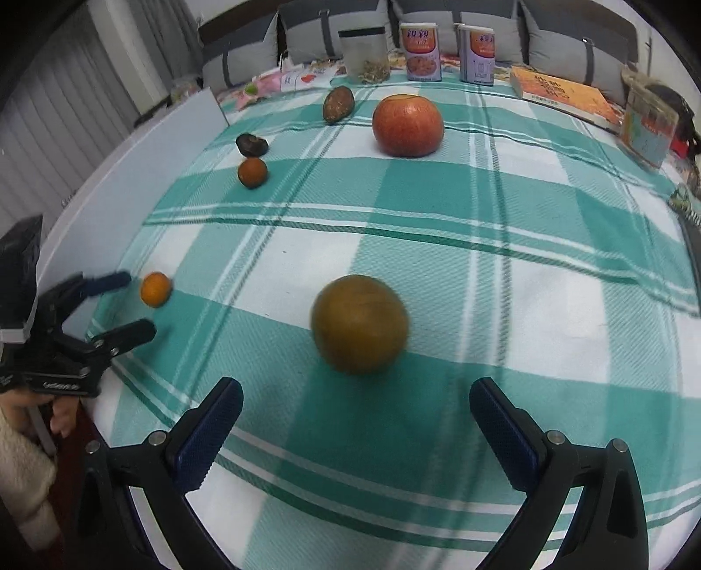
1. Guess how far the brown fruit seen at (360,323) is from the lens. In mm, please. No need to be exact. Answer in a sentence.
The depth is 110 mm.
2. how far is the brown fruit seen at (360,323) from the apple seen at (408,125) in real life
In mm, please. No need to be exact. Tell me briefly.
Best guess: 184 mm.
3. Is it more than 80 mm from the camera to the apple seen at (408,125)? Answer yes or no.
Yes.
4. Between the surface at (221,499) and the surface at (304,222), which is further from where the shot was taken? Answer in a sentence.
The surface at (304,222) is further.
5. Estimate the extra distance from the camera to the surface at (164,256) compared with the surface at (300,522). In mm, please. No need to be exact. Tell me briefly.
Around 130 mm, I think.
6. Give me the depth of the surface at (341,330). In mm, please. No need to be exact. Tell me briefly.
Around 111 mm.
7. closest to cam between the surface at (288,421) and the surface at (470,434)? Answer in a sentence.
The surface at (470,434) is nearer the lens.
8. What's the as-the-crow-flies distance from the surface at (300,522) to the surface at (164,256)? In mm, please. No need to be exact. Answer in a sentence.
It's about 272 mm.
